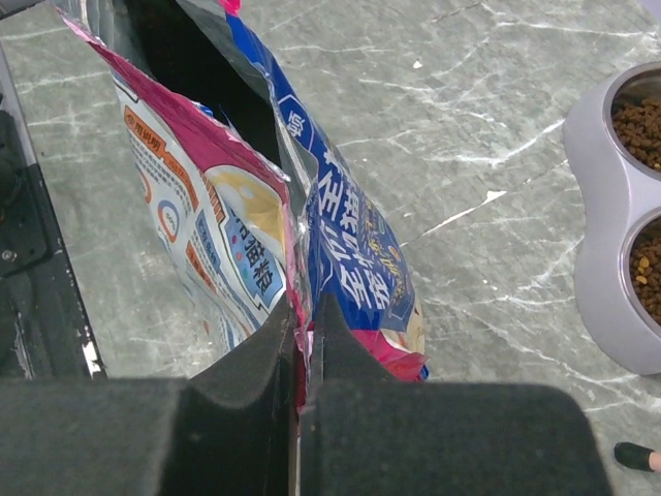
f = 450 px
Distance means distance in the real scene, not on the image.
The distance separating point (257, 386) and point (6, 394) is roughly 4.3 centimetres.
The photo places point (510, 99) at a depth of 49.1 centimetres.
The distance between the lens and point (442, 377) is 40.5 centimetres.
